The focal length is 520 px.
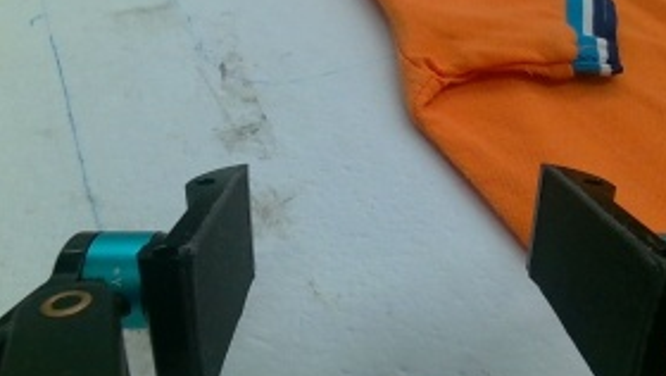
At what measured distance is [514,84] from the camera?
0.621ft

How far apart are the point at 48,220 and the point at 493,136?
141 mm

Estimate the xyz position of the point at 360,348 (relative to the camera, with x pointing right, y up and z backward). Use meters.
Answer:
(0.007, -0.039, -0.125)

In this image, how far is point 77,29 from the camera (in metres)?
0.225

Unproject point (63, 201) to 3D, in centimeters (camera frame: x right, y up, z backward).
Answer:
(-8.2, -0.4, -15.8)

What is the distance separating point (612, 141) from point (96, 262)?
163 millimetres

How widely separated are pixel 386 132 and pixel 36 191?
11.3 cm

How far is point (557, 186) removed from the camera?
0.310 feet

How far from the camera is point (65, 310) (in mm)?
64

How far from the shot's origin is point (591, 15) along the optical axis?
21.1cm

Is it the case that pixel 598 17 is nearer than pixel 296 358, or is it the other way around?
pixel 296 358

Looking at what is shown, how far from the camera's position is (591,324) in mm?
83

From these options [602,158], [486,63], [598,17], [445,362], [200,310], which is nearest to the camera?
[200,310]

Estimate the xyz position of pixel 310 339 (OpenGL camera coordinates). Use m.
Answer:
(-0.005, -0.037, -0.127)

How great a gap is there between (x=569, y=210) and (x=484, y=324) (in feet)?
0.162

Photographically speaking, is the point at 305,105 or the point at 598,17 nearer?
the point at 305,105

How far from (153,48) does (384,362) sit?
16.0 centimetres

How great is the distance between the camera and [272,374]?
12.1 cm

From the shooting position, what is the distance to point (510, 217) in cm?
15.0

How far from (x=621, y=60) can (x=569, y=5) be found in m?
0.034

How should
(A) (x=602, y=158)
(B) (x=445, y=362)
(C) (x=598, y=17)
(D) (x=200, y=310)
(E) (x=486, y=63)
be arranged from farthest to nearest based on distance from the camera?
1. (C) (x=598, y=17)
2. (E) (x=486, y=63)
3. (A) (x=602, y=158)
4. (B) (x=445, y=362)
5. (D) (x=200, y=310)

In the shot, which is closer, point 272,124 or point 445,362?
point 445,362

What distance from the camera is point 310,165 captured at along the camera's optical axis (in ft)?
0.552
